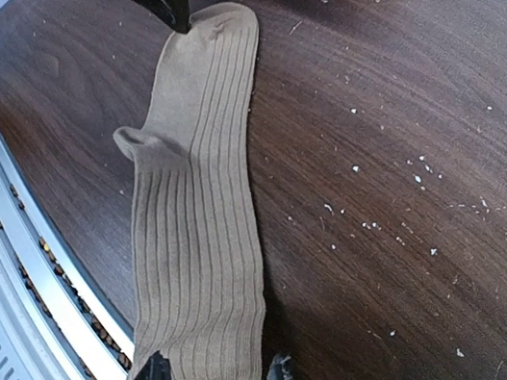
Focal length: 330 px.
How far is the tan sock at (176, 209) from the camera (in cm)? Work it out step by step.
Real size ≈ 7.2 cm
Endpoints: (133, 211), (252, 208)
Size in pixels = √((252 - 133)² + (211 - 208)²) = 119 px
Distance from the camera = focal length · real size / size in pixels = 330 · 7.2 / 119 = 20.0 cm
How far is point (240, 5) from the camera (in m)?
0.242
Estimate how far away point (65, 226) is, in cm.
22.6
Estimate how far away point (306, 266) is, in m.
0.175
